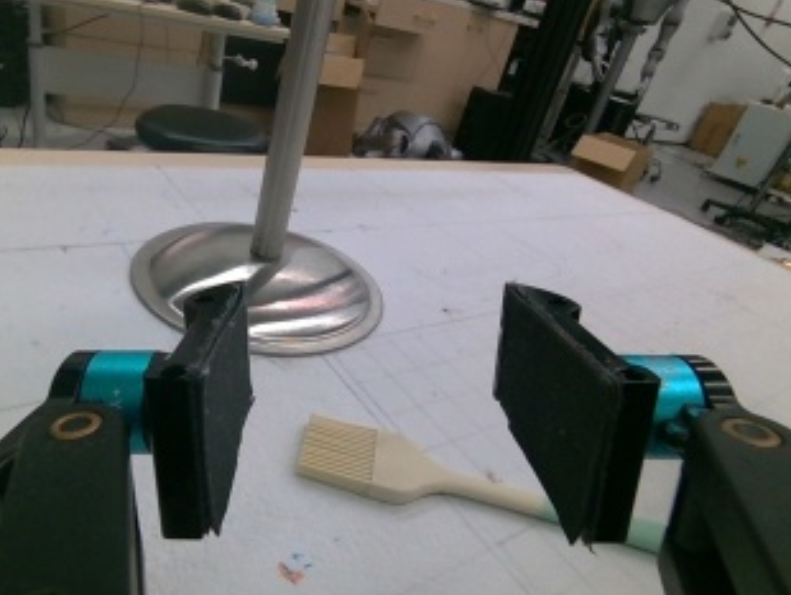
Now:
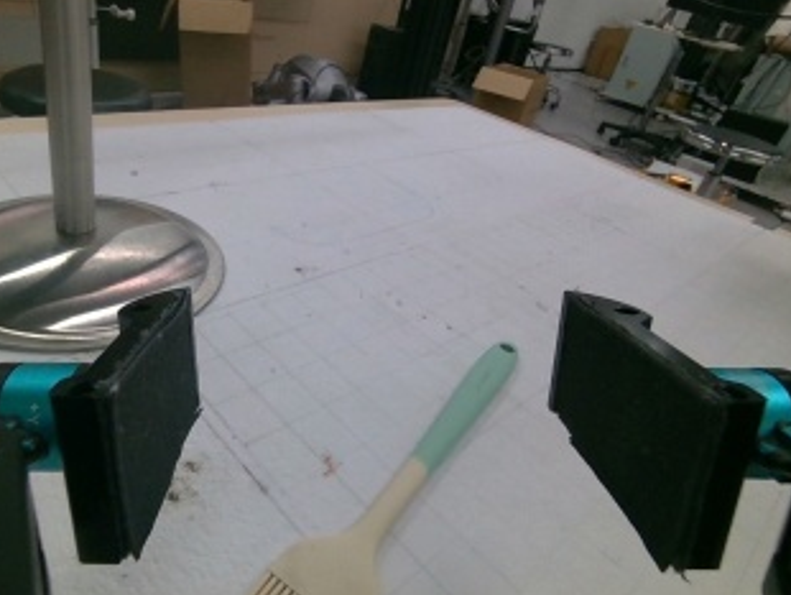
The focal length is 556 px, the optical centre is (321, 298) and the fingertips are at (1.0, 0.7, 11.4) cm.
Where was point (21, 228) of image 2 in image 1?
[216, 245]
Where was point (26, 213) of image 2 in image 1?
[217, 234]
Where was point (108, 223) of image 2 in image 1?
[287, 250]
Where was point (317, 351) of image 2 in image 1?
[471, 383]
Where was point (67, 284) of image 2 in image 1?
[257, 297]
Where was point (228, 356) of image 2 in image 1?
[395, 377]
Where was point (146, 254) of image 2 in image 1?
[310, 276]
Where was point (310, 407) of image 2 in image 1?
[469, 429]
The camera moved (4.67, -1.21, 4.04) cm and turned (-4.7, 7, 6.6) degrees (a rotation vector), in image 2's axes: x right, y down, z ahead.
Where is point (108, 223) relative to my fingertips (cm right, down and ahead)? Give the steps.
Same point in image 1: (287, 250)
Lens distortion: small
With the camera's turn undone = (287, 250) rotated by (4.7, -7, -6.6) degrees = (209, 211)
Disparity in x = 209 - 108 = 101 px
Pixels from centre = 209 - 321 = -112 px
Depth = (focal length · move right - pixels from centre · move ahead) / disparity = (556 · 4.67 - (-112) · 4.04) / 101 = (2596.52 - (-452.48)) / 101 = 3049 / 101 = 30.2 cm
Right of the camera = (x - centre x) · depth / focal length = (108 - 321) · 30.2 / 556 = -11.6 cm
Down from the camera = (y - centre y) · depth / focal length = (223 - 298) · 30.2 / 556 = -4.1 cm
From the fingertips = (right, down, depth) - fingertips = (-11.6, -4.1, 30.2) - (1.0, 0.7, 11.4) = (-12.6, -4.8, 18.8) cm
Would closing now pinch that exact spot? no
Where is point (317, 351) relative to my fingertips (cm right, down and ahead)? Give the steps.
Same point in image 1: (471, 383)
Lens distortion: small
With the camera's turn undone = (471, 383) rotated by (4.7, -7, -6.6) degrees = (405, 322)
Disparity in x = 405 - 317 = 88 px
Pixels from centre = 405 - 321 = 84 px
Depth = (focal length · move right - pixels from centre · move ahead) / disparity = (556 · 4.67 - 84 · 4.04) / 88 = (2596.52 - 339.36) / 88 = 2257.16 / 88 = 25.6 cm
Right of the camera = (x - centre x) · depth / focal length = (317 - 321) · 25.6 / 556 = -0.2 cm
Down from the camera = (y - centre y) · depth / focal length = (351 - 298) · 25.6 / 556 = 2.4 cm
From the fingertips = (right, down, depth) - fingertips = (-0.2, 2.4, 25.6) - (1.0, 0.7, 11.4) = (-1.2, 1.7, 14.2) cm
Would closing now pinch that exact spot? no
